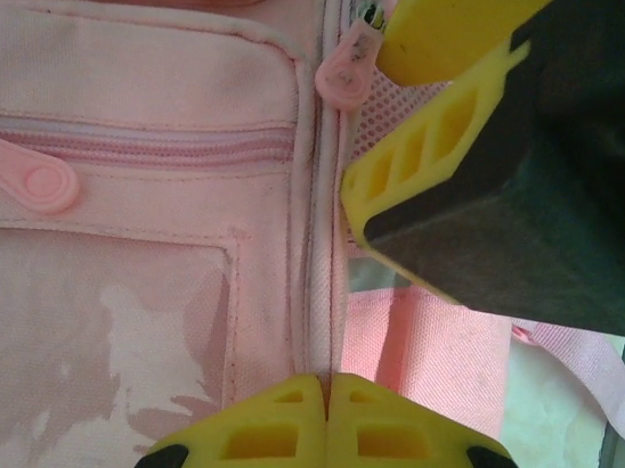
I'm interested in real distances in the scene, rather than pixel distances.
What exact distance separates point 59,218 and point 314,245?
71mm

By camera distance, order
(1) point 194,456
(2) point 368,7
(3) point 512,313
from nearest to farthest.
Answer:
(1) point 194,456 < (3) point 512,313 < (2) point 368,7

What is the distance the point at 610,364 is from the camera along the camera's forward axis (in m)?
0.212

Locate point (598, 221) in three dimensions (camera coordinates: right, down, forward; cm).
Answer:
(3.9, -0.2, 6.0)

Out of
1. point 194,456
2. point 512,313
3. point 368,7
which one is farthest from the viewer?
point 368,7

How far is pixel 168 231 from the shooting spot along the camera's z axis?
12.3cm

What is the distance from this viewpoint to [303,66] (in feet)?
0.410

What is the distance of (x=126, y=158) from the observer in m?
0.124

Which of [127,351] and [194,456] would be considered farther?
[127,351]

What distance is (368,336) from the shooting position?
0.453 ft

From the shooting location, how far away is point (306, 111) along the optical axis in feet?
0.394

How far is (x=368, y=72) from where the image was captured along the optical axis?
118 millimetres

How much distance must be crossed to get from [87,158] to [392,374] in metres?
0.107

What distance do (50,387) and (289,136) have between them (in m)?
0.096

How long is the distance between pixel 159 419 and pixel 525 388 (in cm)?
16.9

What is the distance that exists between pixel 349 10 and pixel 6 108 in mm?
97

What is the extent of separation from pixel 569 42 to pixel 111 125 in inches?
4.48

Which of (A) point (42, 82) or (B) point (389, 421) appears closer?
(B) point (389, 421)

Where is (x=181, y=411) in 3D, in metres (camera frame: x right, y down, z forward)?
(-0.035, 0.048, 0.121)

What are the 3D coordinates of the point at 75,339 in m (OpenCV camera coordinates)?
(-0.065, 0.029, 0.125)

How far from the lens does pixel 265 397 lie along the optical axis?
0.263 feet

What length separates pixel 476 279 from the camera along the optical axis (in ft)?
0.262

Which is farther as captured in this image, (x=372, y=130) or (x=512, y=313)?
(x=372, y=130)
